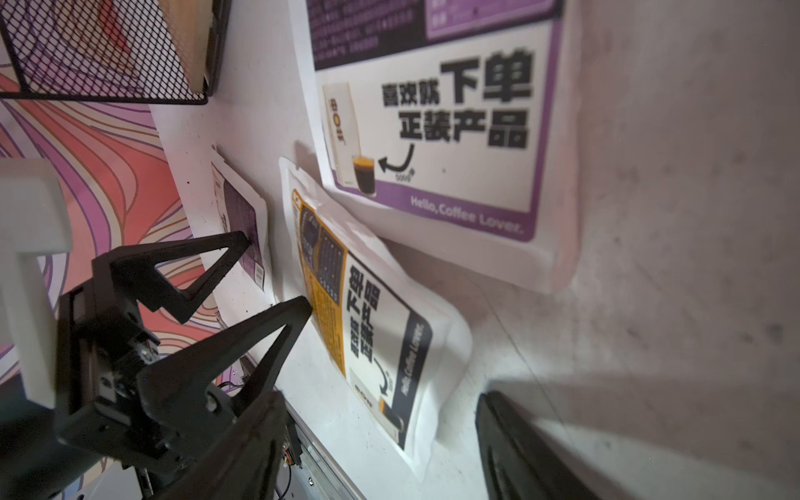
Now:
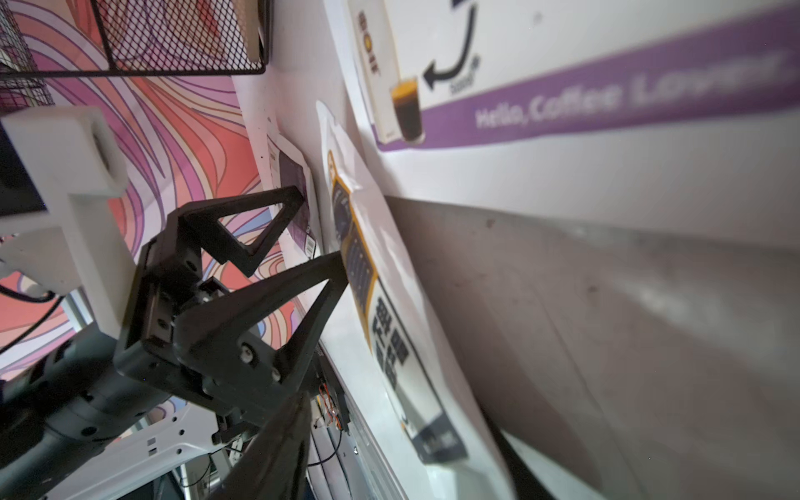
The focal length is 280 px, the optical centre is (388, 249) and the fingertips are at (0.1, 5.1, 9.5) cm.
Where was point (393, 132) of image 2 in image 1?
[352, 183]
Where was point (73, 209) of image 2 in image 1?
[20, 268]
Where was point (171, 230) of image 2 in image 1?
[103, 279]
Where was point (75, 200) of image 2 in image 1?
[22, 258]
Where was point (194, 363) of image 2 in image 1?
[164, 418]
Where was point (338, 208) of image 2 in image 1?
[305, 227]
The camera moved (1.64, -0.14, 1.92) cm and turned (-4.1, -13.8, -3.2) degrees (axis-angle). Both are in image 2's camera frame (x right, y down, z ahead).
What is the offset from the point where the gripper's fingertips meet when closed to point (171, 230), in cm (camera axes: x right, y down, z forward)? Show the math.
Same point in image 1: (103, 279)
Lens distortion: small
Without the rotation = (103, 279) rotated by (4.1, 13.8, 3.2) degrees = (215, 244)
Shift in x = 215 - 171 = 44 px
Pixels from centre = 215 - 388 = -173 px
Depth = (focal length * move right - pixels from centre * move ahead) / shift = (280 * 1.64 - (-173) * 1.92) / 44 = (459.2 - (-332.16)) / 44 = 791.36 / 44 = 18.0 cm
Right of the camera = (x - centre x) * depth / focal length = (171 - 388) * 18.0 / 280 = -13.9 cm
Down from the camera = (y - centre y) * depth / focal length = (230 - 249) * 18.0 / 280 = -1.2 cm
Offset = (right, down, depth) - fingertips = (-13.9, -1.2, 18.0) - (0.1, 5.1, 9.5) = (-14.0, -6.3, 8.5) cm
Would the fingertips close on that exact spot? no
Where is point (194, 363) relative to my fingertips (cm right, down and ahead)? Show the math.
Same point in image 1: (164, 418)
Lens distortion: small
Without the rotation = (164, 418) rotated by (4.1, 13.8, 3.2) degrees = (257, 362)
Shift in x = 257 - 194 = 63 px
Pixels from centre = 257 - 388 = -131 px
Depth = (focal length * move right - pixels from centre * move ahead) / shift = (280 * 1.64 - (-131) * 1.92) / 63 = (459.2 - (-251.52)) / 63 = 710.72 / 63 = 11.3 cm
Right of the camera: about -7.8 cm
Down from the camera: about 4.3 cm
Offset = (right, down, depth) - fingertips = (-7.8, 4.3, 11.3) - (0.1, 5.1, 9.5) = (-7.9, -0.8, 1.8) cm
Would the fingertips close on that exact spot? no
